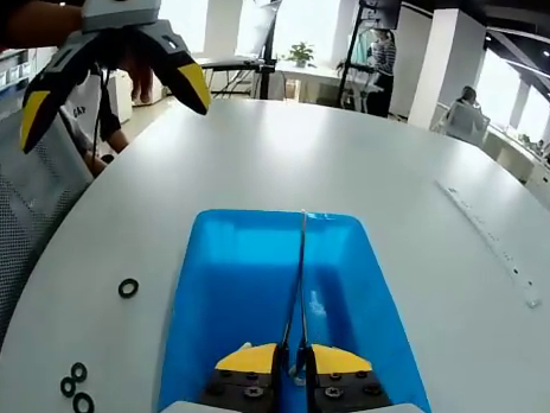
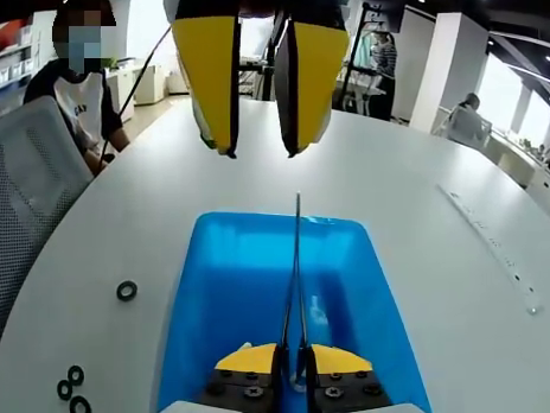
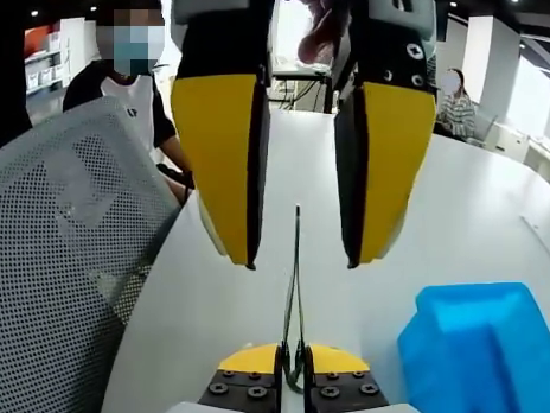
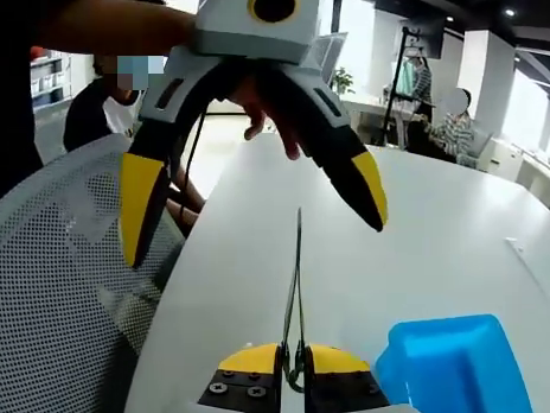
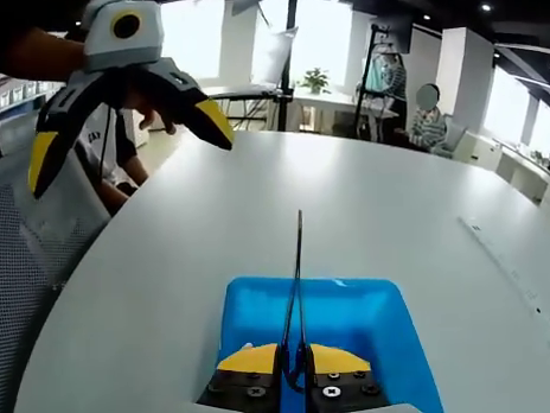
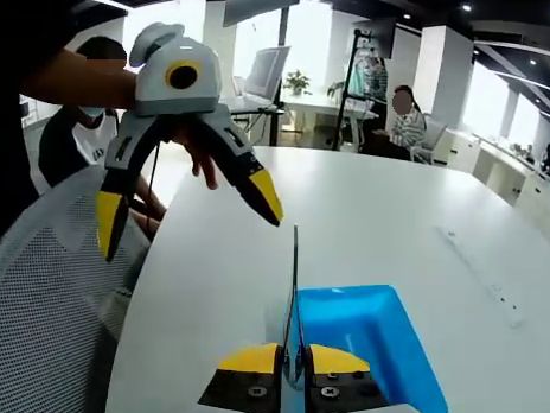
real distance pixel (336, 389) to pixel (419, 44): 515.7 centimetres
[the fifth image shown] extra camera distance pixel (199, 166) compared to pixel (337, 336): 30.7 centimetres
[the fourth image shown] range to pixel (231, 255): 28.6 centimetres
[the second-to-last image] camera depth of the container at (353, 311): 17.4 centimetres
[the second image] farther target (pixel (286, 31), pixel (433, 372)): pixel (433, 372)
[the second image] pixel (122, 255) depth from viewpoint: 19.7 centimetres
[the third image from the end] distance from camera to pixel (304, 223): 34.8 centimetres
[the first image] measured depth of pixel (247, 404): 5.6 centimetres
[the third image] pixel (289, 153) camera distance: 42.4 centimetres
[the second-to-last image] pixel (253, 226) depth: 31.2 centimetres
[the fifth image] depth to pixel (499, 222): 37.9 centimetres
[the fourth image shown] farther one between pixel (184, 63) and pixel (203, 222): pixel (203, 222)
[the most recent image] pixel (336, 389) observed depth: 6.2 centimetres
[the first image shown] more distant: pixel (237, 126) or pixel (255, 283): pixel (237, 126)
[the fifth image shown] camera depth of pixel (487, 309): 19.1 centimetres
